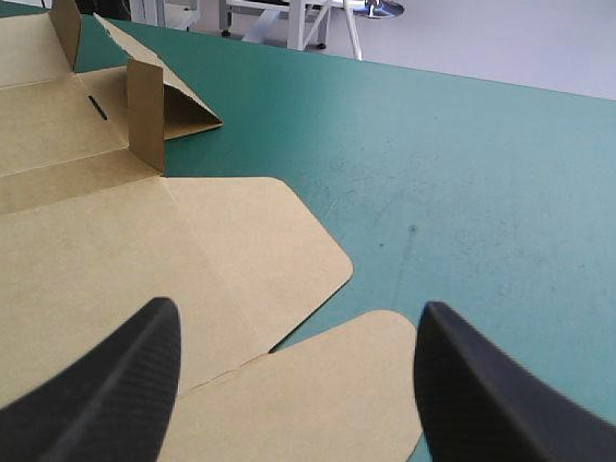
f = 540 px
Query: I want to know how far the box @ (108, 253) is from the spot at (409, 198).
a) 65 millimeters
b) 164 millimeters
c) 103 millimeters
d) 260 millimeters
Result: d) 260 millimeters
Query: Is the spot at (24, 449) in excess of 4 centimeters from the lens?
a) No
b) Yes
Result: b) Yes
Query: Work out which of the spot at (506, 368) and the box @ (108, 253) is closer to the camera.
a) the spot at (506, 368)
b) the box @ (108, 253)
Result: a) the spot at (506, 368)
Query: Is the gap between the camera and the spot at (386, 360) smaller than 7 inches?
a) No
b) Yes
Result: a) No
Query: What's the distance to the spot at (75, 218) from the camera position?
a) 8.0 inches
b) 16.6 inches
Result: b) 16.6 inches
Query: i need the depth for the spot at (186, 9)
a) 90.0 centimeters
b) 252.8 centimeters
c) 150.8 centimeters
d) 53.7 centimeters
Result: b) 252.8 centimeters
